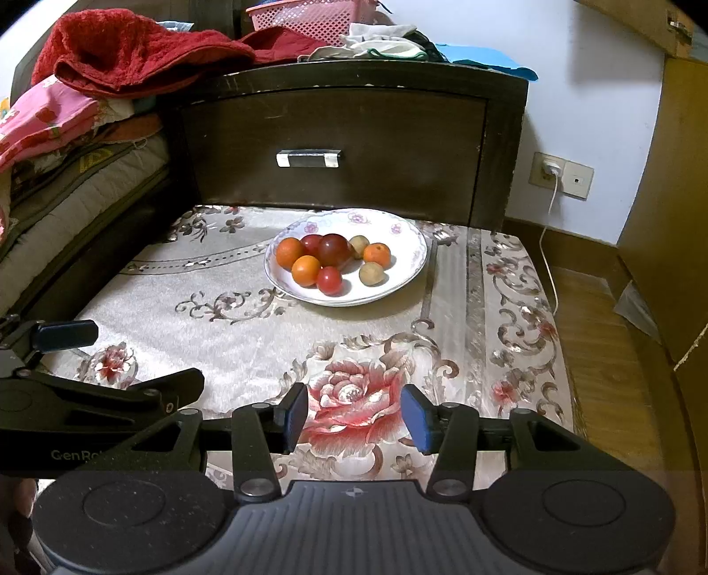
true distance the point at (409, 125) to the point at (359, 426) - 13.5 inches
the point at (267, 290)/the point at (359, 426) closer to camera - the point at (359, 426)
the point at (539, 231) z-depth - 30.1 inches
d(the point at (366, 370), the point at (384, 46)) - 16.9 inches
